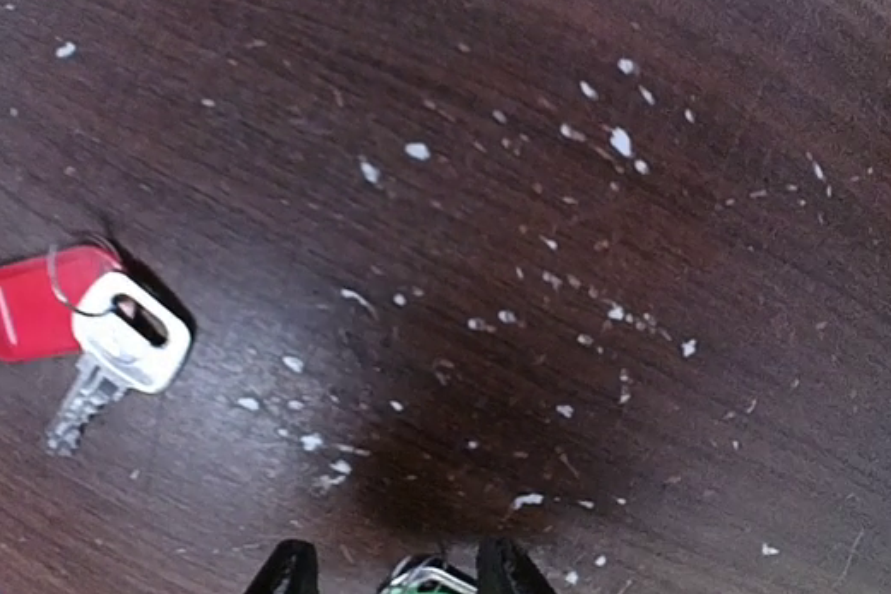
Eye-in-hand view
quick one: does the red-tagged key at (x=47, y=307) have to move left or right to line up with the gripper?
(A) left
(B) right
(B) right
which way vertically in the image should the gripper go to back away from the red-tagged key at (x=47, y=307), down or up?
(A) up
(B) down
(B) down
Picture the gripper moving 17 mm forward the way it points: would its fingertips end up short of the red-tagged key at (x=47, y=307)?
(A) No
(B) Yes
(B) Yes
